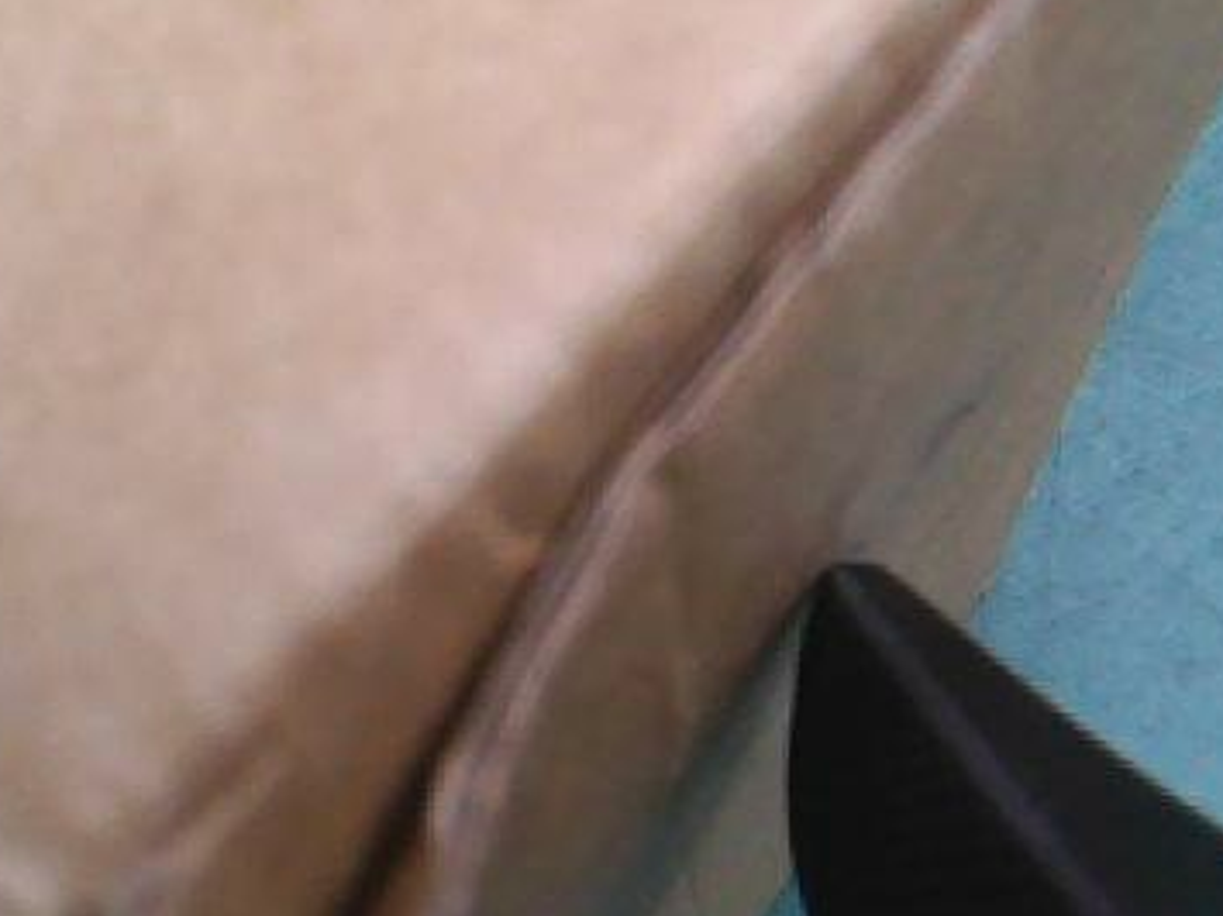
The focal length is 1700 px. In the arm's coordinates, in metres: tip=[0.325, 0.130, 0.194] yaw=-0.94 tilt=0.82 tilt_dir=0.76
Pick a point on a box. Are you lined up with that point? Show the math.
Box: pixel (256, 180)
Where the gripper would land if lowered straight down: (404, 684)
Offset right in the picture ~ -0.001 m
Offset up in the picture ~ 0.012 m
Picture right, in the arm's axes = (cos(yaw), sin(yaw)) = (cos(-0.94), sin(-0.94)) = (0.590, -0.808)
Picture up, in the arm's axes = (-sin(yaw), cos(yaw)) = (0.808, 0.590)
Move = offset right * picture right + offset up * picture up = -0.001 * (0.590, -0.808) + 0.012 * (0.808, 0.590) = (0.009, 0.008) m
New position = tip + move = (0.325, 0.130) + (0.009, 0.008) = (0.334, 0.138) m
Distance to move = sqrt(0.009**2 + 0.008**2) = 0.012 m
Lined up (within 0.02 m)? 0.012 < 0.02, so yes
